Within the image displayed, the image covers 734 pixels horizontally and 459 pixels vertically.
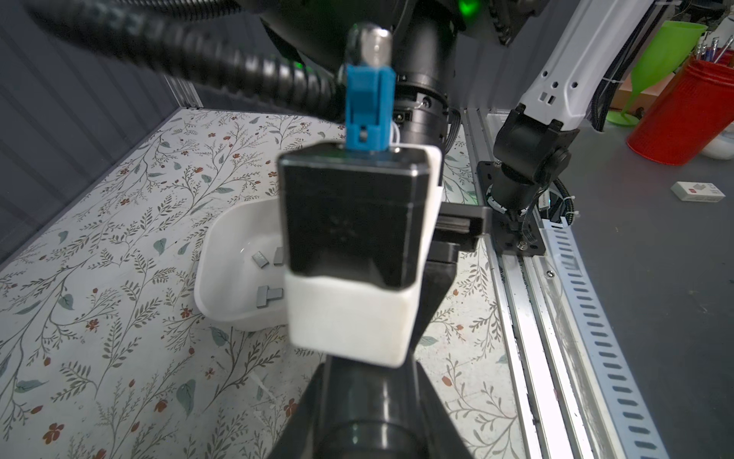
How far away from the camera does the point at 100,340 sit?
0.31m

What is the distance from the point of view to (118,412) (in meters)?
0.27

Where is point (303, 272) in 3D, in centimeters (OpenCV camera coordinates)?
(-1.4, 0.9, 5.6)

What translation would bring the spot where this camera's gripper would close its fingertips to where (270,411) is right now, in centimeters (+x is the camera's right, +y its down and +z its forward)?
(-10.0, 12.6, 17.3)

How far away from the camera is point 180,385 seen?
28.2 centimetres

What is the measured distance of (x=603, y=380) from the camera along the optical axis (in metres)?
0.28

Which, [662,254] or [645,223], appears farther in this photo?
[645,223]

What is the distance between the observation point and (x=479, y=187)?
18.48 inches

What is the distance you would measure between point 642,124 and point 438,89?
0.65 m

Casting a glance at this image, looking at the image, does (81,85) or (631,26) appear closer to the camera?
(631,26)

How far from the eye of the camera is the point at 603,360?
0.967 feet

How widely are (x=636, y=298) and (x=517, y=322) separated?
0.17 metres

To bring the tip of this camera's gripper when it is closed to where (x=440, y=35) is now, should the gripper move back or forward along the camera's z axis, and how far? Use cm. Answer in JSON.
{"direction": "forward", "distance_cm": 4.9}

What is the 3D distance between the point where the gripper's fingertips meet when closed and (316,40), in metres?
0.12

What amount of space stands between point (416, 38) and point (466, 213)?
0.09m

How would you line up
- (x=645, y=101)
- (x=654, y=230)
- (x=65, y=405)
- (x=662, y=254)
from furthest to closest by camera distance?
(x=645, y=101) → (x=654, y=230) → (x=662, y=254) → (x=65, y=405)

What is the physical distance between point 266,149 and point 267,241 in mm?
242

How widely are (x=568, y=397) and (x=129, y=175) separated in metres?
0.77

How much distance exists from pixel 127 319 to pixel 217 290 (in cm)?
13.5

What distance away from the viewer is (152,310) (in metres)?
0.34

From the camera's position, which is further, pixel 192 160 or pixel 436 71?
pixel 192 160

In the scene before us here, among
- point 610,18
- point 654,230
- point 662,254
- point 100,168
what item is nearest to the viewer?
point 610,18

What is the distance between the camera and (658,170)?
0.49 meters

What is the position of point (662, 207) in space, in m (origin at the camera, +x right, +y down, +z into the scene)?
(0.499, -0.036, 0.435)

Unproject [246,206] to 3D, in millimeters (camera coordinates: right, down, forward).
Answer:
(-170, -30, 360)

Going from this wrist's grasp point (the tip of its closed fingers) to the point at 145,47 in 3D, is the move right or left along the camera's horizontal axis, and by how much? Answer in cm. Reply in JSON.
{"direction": "left", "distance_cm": 3.9}

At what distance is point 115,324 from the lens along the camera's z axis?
32.5 centimetres
